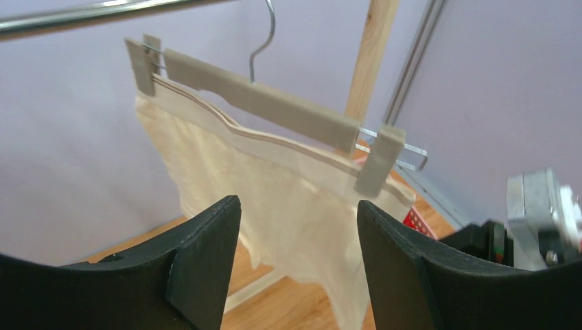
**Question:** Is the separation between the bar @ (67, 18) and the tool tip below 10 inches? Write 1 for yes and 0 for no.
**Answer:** 1

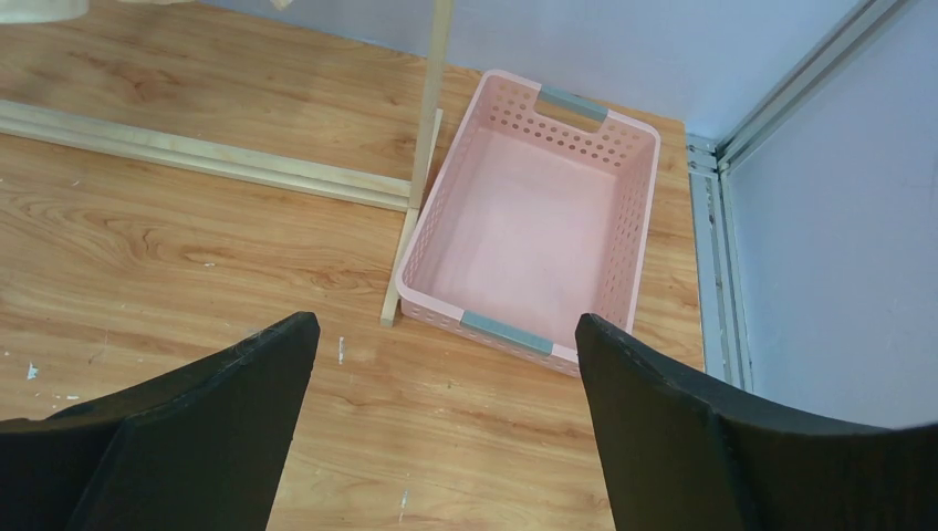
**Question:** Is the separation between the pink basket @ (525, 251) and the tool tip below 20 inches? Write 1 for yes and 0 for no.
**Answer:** 1

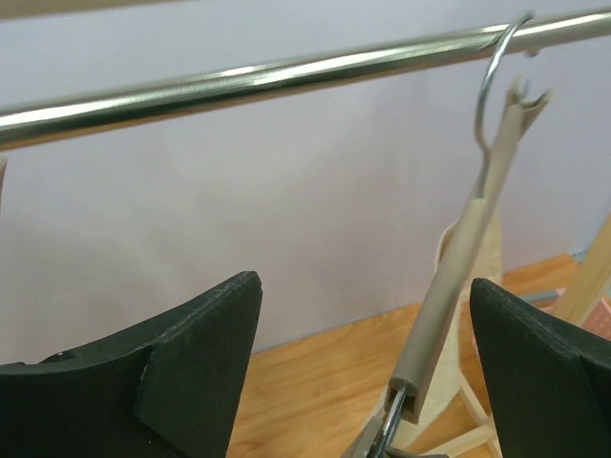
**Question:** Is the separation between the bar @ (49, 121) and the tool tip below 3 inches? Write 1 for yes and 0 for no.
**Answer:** 0

